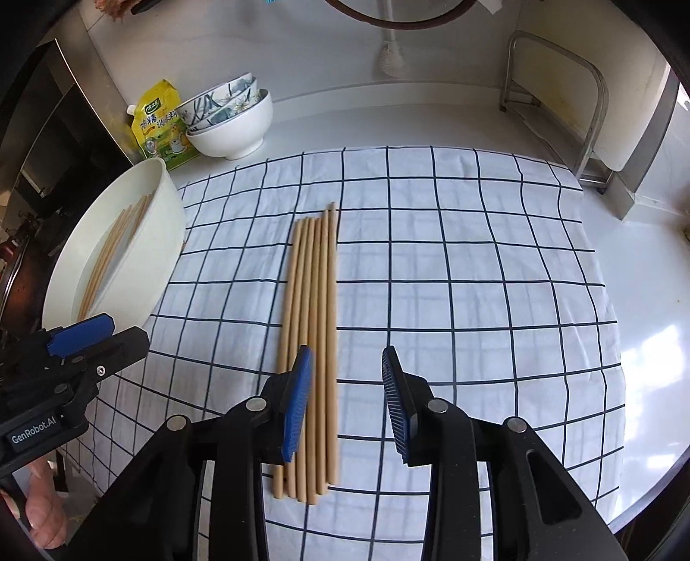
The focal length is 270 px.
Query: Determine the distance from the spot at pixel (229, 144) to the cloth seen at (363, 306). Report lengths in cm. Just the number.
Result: 28.2
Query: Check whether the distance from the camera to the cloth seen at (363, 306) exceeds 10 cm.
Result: yes
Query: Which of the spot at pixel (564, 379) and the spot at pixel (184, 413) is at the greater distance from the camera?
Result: spot at pixel (184, 413)
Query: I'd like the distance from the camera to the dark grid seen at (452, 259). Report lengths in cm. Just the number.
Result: 20.5
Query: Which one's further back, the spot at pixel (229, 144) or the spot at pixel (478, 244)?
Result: spot at pixel (229, 144)
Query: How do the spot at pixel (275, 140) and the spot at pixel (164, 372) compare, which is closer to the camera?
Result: spot at pixel (164, 372)
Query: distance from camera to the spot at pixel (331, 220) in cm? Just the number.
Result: 23.7
